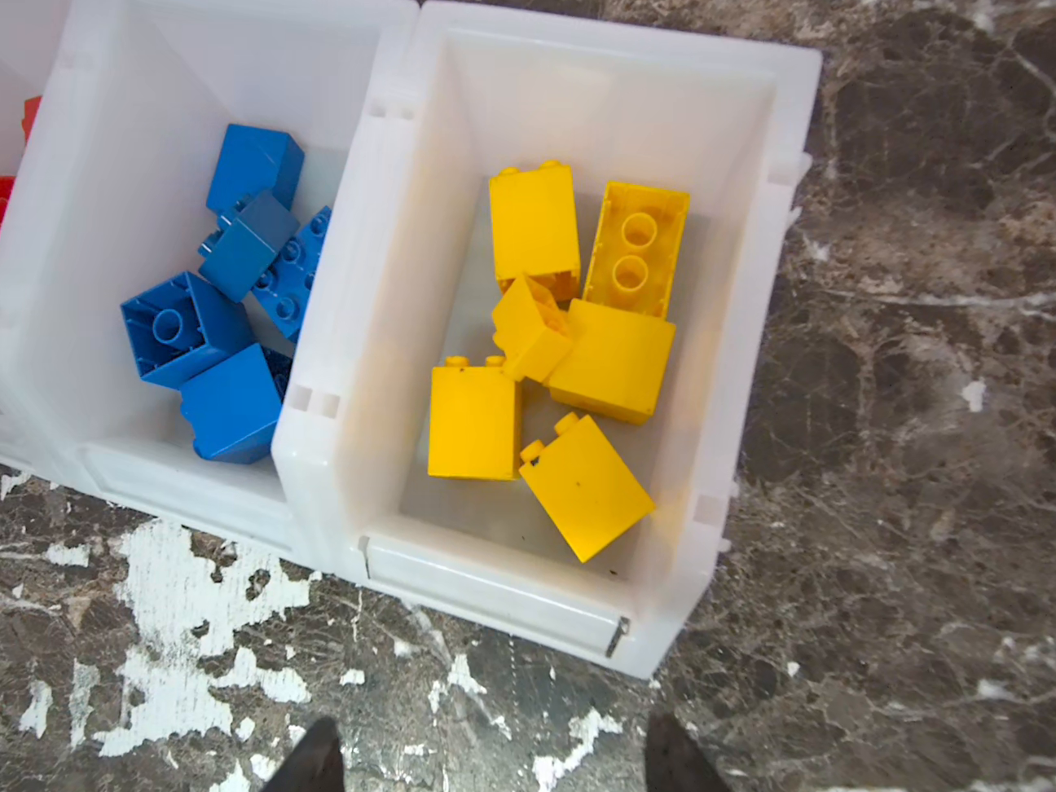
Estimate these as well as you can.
(1) If the gripper were directly over the small blue square brick located at (x=187, y=327) but should be over the yellow brick located at (x=595, y=500), which way should it shift to correct the error, left or right?
Solution: Right.
(2) Which side of the frame, left or right, is free of the small blue square brick located at (x=187, y=327)?
Solution: Right.
